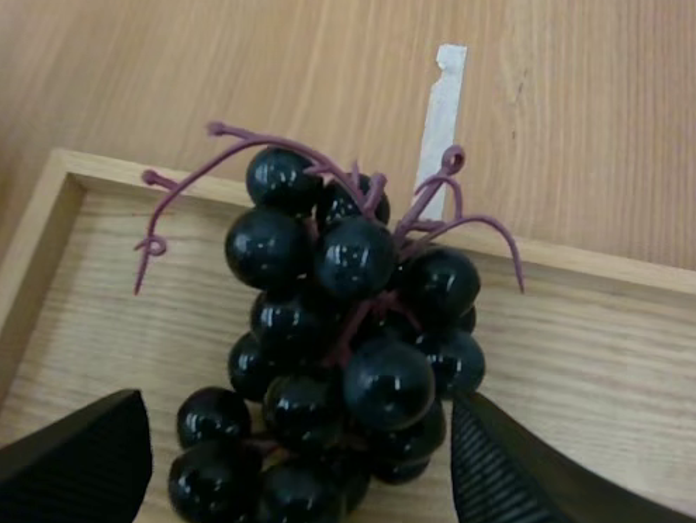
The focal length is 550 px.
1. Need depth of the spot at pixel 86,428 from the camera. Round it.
Maybe 9 cm.
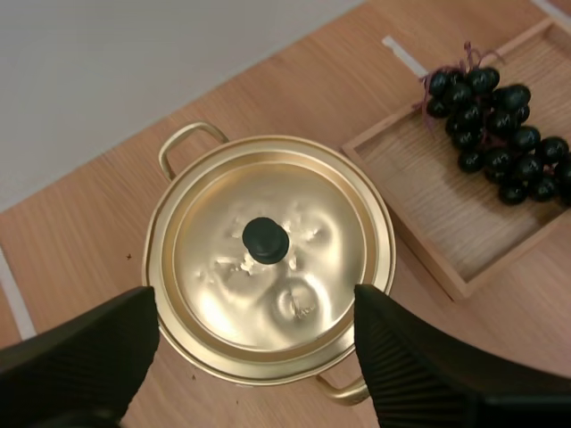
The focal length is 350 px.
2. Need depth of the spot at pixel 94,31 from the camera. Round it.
Maybe 41 cm.
